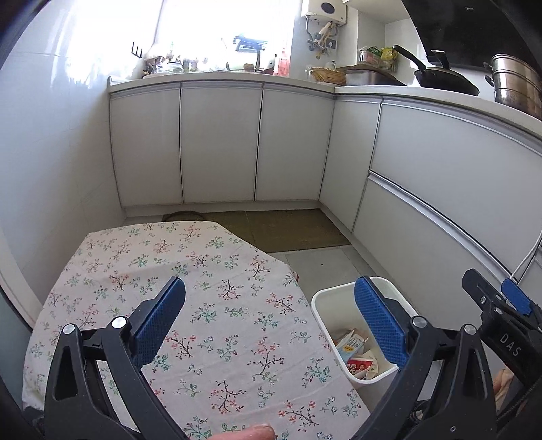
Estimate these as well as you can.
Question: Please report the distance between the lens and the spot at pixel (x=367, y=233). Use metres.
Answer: 0.845

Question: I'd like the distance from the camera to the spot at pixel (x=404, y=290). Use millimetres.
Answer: 615

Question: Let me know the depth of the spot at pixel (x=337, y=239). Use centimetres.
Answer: 106.7

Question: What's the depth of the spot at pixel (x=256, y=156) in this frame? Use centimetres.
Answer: 105.2

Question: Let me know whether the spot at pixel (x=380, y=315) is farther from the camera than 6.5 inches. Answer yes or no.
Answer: no

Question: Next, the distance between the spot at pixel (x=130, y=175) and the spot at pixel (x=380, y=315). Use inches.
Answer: 47.0

